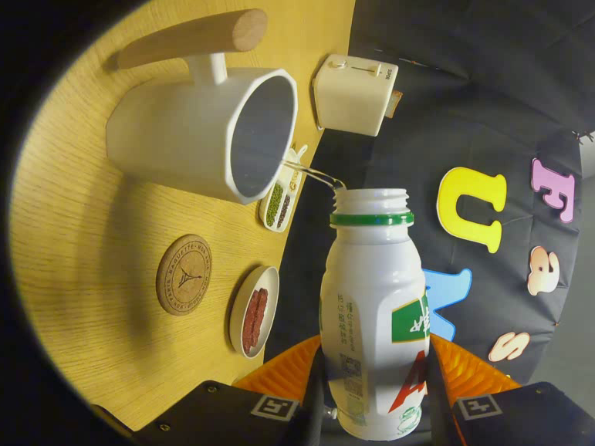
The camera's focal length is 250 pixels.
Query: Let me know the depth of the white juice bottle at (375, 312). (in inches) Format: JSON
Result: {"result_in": 3.4}
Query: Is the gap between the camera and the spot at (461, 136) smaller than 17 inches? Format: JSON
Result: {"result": false}
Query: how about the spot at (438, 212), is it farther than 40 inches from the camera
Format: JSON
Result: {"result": false}
